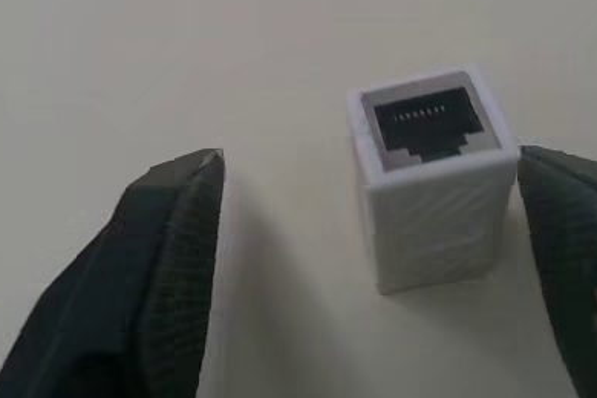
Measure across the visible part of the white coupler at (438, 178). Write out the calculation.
Physical size: about 2.2 cm
Edges: (362, 192), (516, 164)
Size in the image = sqrt((516 - 362)^2 + (192 - 164)^2) = 157 px
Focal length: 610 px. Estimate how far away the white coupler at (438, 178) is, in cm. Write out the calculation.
Distance from the camera = focal length * physical size / size in the image = 610 * 2.2 / 157 = 8.5 cm
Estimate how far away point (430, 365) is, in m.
0.096
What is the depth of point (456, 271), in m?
0.102
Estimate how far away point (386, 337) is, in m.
0.099
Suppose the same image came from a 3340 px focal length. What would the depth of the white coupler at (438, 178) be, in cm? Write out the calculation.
Distance from the camera = focal length * physical size / size in the image = 3340 * 2.2 / 157 = 46.8 cm
